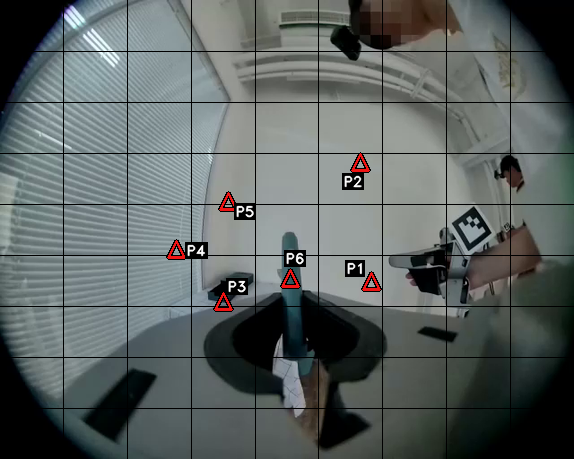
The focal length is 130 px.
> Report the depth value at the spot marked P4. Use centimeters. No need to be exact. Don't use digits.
sixty-one centimetres
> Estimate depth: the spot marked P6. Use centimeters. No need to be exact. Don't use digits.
eleven centimetres
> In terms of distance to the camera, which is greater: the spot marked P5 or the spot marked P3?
the spot marked P5
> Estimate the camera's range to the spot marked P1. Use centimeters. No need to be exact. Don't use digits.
ninety-three centimetres
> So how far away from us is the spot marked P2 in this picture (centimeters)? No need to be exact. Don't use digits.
one hundred four centimetres
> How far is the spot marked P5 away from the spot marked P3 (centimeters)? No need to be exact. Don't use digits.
seventy-eight centimetres
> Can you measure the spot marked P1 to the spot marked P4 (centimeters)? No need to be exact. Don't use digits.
one hundred thirty-four centimetres
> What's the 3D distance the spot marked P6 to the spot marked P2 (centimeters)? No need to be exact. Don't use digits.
one hundred twenty-eight centimetres
